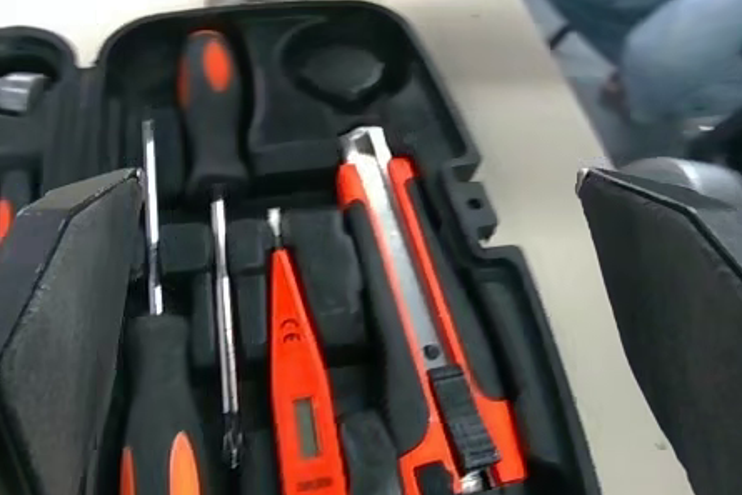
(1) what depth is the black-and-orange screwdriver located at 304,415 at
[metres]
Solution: 0.188 metres
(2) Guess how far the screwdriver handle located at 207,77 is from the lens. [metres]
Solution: 0.270 metres
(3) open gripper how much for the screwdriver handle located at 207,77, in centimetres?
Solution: 2.2 centimetres
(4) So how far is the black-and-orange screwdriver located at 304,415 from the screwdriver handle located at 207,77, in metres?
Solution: 0.140 metres
